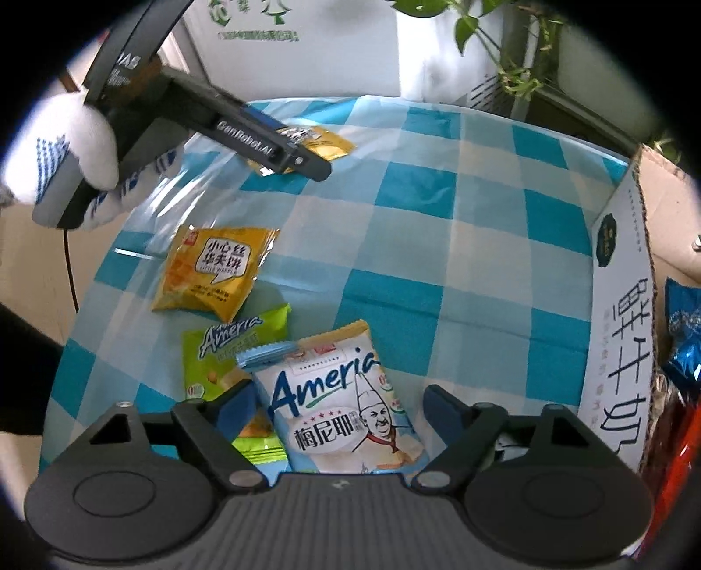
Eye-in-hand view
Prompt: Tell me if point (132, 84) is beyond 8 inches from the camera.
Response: no

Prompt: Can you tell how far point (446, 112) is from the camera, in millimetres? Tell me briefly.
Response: Point (446, 112) lies at roughly 284 millimetres from the camera.

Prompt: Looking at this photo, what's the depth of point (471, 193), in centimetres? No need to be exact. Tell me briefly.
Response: Point (471, 193) sits 22 centimetres from the camera.

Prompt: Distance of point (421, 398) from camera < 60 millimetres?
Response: no

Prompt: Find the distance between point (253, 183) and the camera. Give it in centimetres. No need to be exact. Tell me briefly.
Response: Point (253, 183) has a depth from the camera of 25 centimetres.

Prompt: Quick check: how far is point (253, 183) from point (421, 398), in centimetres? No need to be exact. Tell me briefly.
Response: The actual distance between point (253, 183) and point (421, 398) is close to 20 centimetres.

